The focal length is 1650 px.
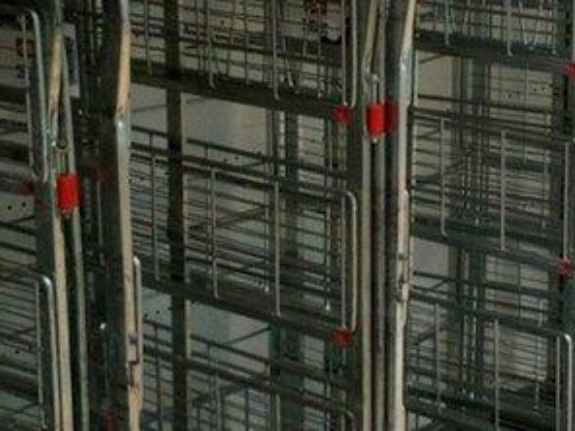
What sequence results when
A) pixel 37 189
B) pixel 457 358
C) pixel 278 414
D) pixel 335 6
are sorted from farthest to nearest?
pixel 457 358
pixel 278 414
pixel 335 6
pixel 37 189

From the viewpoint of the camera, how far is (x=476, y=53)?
2.57 metres

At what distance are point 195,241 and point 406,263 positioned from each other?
572mm

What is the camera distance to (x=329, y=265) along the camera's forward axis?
245cm

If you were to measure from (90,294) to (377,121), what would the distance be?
0.55 metres

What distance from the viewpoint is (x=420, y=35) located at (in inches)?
106

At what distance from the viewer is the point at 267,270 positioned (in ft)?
8.41

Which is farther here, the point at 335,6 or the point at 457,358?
the point at 457,358

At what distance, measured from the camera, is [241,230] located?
104 inches

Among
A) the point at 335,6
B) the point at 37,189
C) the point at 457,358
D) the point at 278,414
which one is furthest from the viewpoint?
the point at 457,358

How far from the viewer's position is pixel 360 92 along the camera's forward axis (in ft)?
7.02

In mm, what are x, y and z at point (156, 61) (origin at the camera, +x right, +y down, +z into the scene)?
(-219, -259, 2776)

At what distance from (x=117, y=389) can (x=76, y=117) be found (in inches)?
16.6

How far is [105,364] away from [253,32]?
561 mm

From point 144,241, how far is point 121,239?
68 centimetres

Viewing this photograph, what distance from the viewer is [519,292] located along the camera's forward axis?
110 inches

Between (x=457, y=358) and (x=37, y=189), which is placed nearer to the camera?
(x=37, y=189)

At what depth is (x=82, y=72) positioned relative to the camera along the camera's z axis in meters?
2.27

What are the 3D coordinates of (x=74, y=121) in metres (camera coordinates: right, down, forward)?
(-0.29, -0.13, 2.31)

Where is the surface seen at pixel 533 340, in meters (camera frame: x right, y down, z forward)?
(0.54, 0.27, 3.61)

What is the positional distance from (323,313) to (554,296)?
0.48m

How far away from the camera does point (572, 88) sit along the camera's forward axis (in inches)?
96.5
